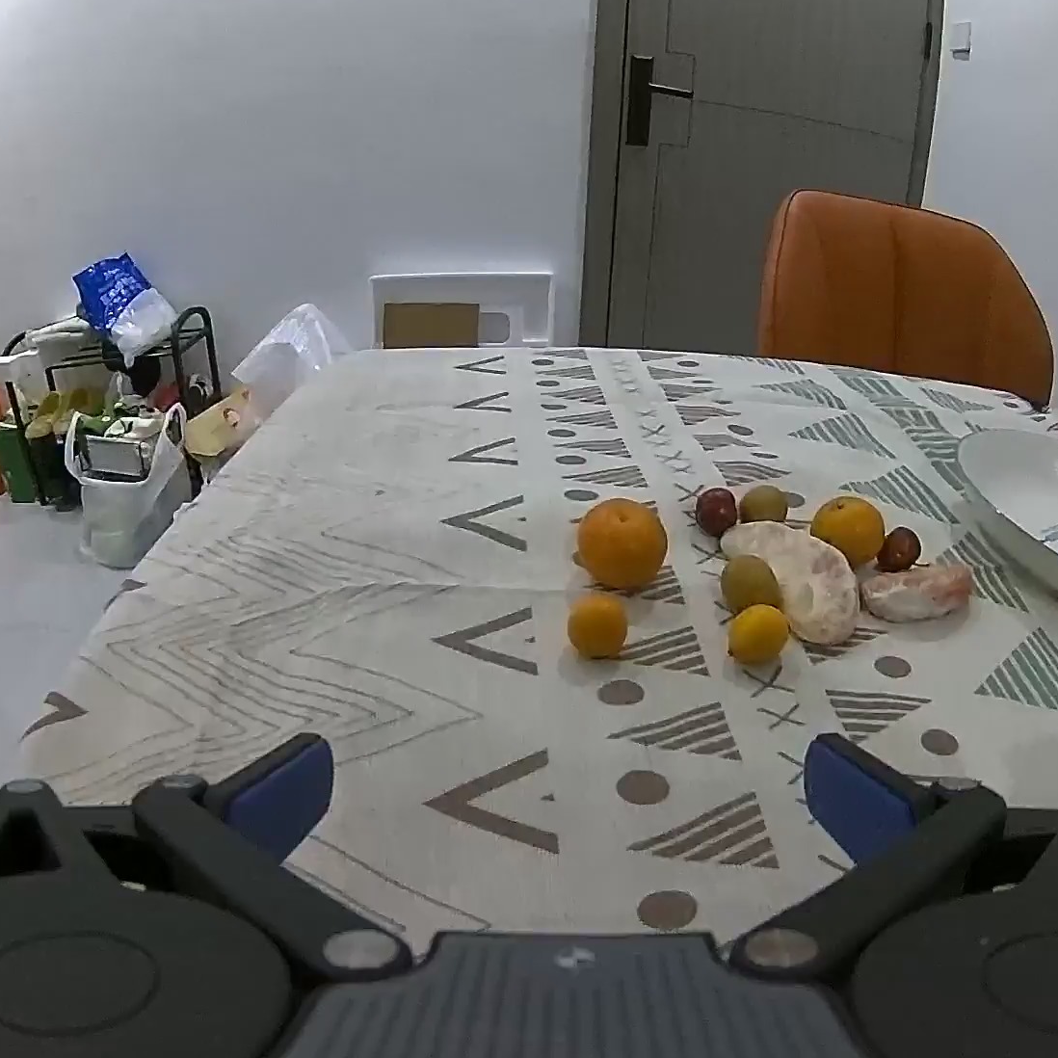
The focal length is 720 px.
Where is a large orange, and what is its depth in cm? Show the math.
Position in the image: (624, 541)
Endpoints: (622, 498), (622, 590)
Span in pixels = 590 - 498 = 92 px
Physical span ~ 4.2 cm
Distance = focal length * physical span / span in pixels = 720 * 4.2 / 92 = 32.9 cm
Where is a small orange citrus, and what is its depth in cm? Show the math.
Position in the image: (597, 619)
Endpoints: (597, 594), (597, 658)
Span in pixels = 658 - 594 = 64 px
Physical span ~ 2.6 cm
Distance = focal length * physical span / span in pixels = 720 * 2.6 / 64 = 29.2 cm
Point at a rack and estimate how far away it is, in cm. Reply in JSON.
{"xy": [191, 328], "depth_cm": 165.9}
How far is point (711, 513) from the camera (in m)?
0.369
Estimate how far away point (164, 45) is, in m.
1.240
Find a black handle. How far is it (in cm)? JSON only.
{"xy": [640, 71], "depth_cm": 140.7}
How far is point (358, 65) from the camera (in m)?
1.358
